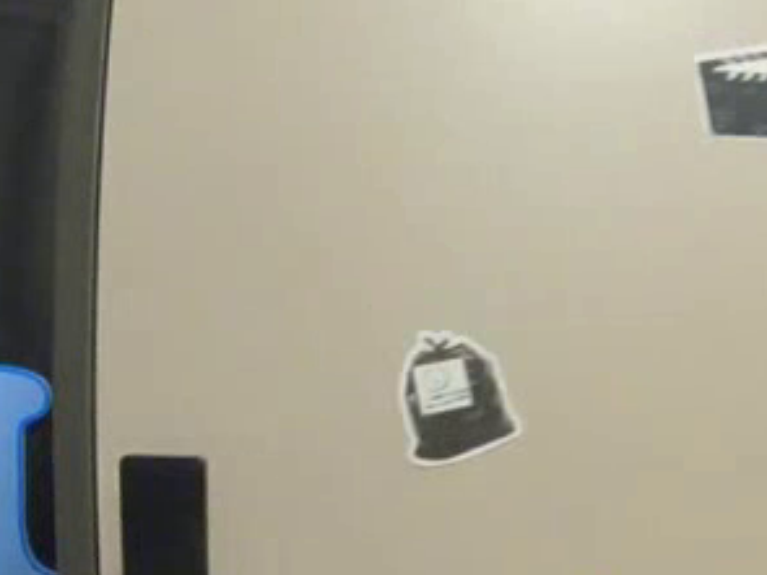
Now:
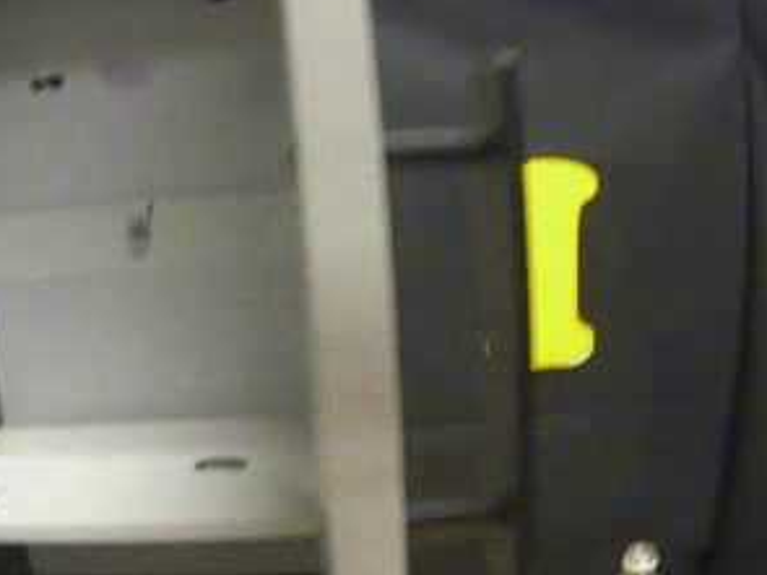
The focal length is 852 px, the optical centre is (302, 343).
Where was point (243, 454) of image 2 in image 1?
out of view
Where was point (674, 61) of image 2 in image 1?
out of view
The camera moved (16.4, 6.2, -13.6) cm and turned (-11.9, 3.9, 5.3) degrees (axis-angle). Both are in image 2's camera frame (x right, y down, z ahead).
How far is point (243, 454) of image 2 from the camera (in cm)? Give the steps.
Match in image 1: out of view, so can't triangulate
Estimated depth ≈ 68.2 cm
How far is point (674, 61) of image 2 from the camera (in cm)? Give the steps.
Match in image 1: out of view, so can't triangulate
Estimated depth ≈ 101.4 cm
